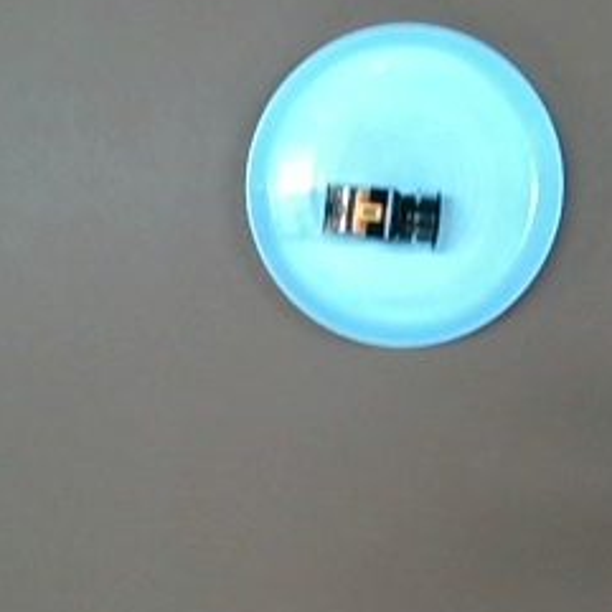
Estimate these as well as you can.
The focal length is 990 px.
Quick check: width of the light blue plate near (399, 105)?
around 19 cm

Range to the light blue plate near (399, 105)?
around 58 cm

